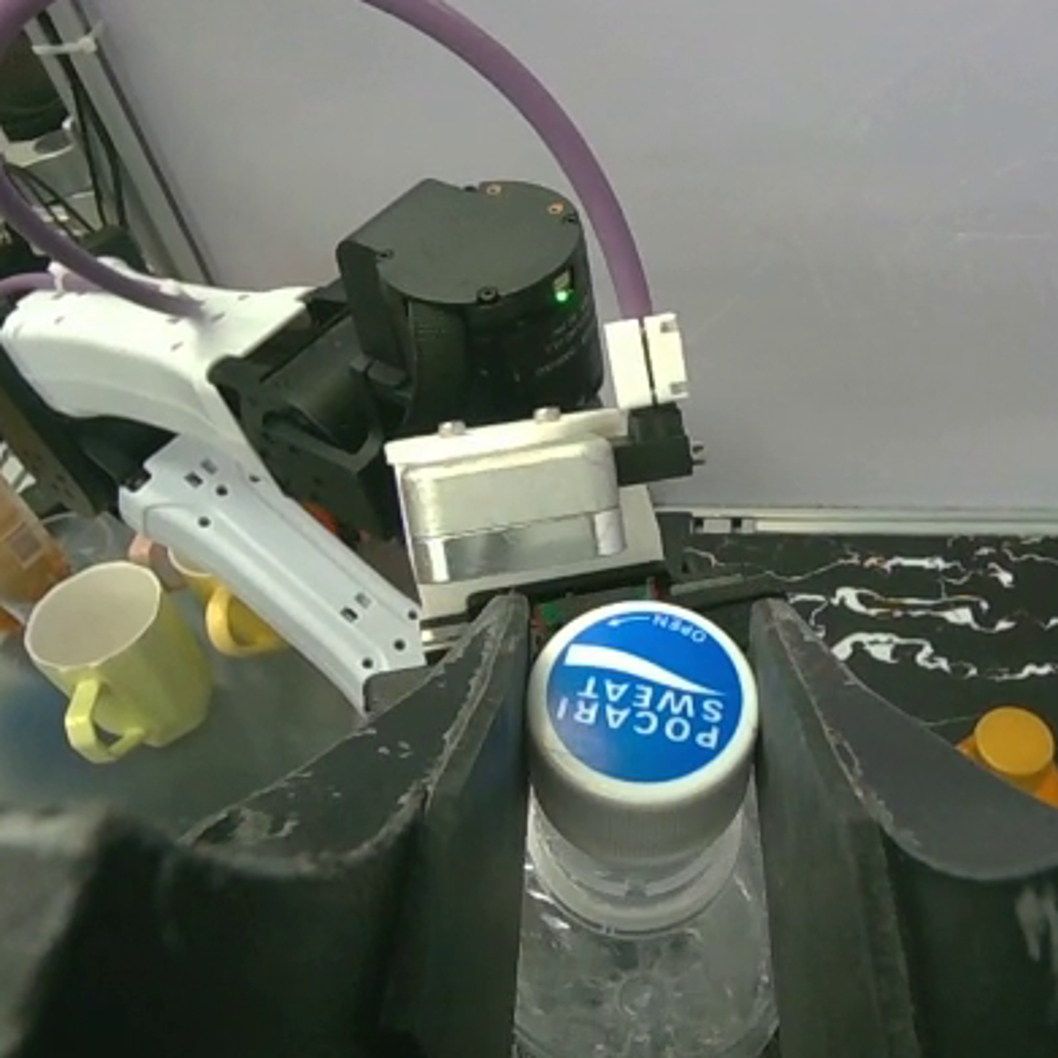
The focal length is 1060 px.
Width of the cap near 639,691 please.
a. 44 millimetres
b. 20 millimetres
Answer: b
